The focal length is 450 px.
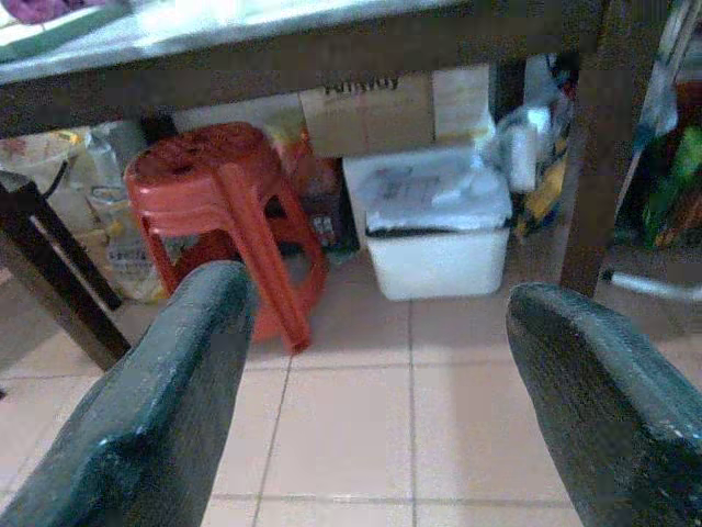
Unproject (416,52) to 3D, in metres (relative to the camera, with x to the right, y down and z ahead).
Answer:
(0.072, -0.248, 0.524)

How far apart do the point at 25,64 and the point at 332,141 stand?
647 mm

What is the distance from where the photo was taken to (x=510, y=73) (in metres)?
1.132

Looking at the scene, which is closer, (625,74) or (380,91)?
(625,74)

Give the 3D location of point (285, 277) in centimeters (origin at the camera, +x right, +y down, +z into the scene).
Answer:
(-14.7, 3.0, 94.3)

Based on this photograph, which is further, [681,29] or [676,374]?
[681,29]

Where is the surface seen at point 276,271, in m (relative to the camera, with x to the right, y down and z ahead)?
(-0.162, 0.018, 0.925)

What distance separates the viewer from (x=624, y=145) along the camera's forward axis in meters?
0.586

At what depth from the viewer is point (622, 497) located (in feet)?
0.211

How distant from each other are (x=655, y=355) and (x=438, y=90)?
1064 mm

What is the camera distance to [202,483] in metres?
0.071

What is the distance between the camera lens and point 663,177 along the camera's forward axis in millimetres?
927

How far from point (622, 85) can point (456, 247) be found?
47.5 cm

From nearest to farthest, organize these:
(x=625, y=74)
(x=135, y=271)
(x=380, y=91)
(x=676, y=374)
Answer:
1. (x=676, y=374)
2. (x=625, y=74)
3. (x=380, y=91)
4. (x=135, y=271)

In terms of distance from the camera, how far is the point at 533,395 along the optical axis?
0.093m

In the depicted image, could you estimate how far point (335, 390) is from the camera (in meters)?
0.958

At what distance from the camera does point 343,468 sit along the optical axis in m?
0.834

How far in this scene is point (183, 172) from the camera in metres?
0.827

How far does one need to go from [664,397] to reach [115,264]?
1305 mm

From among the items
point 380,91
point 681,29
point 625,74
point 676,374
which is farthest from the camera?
point 380,91

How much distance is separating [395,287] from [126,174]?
628 millimetres

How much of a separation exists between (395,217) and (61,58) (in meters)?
0.615

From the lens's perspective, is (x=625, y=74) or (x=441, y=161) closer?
(x=625, y=74)
